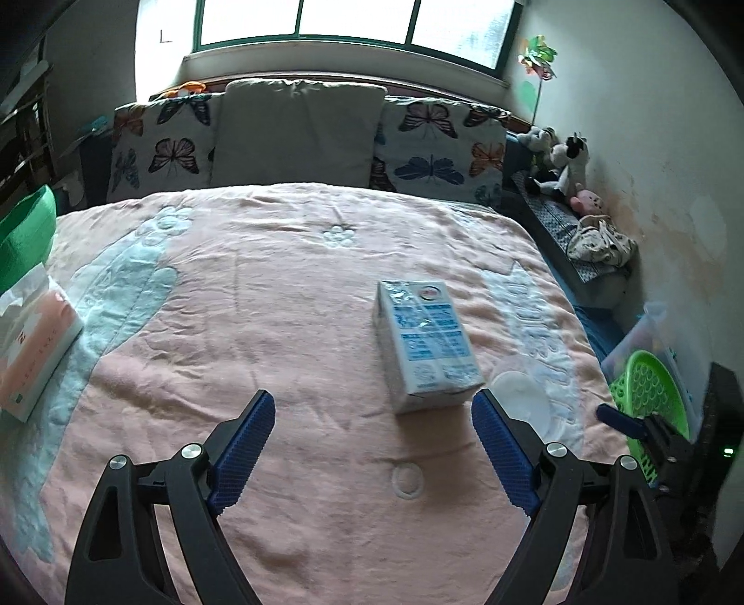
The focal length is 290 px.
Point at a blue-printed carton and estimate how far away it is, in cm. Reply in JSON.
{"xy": [430, 364], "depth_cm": 20.1}
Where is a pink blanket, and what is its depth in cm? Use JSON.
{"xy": [269, 299], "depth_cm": 26.7}
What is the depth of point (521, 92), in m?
1.105
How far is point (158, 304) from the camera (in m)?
0.242
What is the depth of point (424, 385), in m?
0.191
